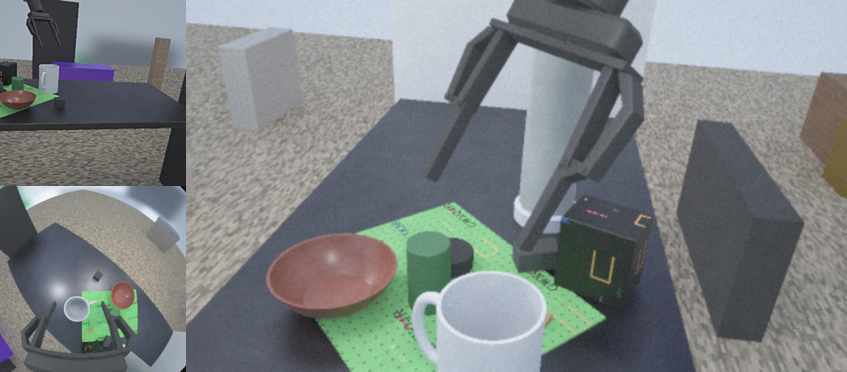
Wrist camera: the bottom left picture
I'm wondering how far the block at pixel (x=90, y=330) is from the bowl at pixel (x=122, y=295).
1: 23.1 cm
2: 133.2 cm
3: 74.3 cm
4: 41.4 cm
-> 1
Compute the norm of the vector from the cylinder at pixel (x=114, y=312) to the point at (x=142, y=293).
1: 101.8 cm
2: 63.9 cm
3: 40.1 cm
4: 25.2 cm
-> 4
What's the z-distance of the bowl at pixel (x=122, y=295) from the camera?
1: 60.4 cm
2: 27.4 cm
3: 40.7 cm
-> 3
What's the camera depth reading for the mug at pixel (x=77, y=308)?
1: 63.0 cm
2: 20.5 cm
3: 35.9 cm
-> 3
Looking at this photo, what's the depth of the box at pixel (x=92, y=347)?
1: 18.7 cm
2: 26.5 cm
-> 2
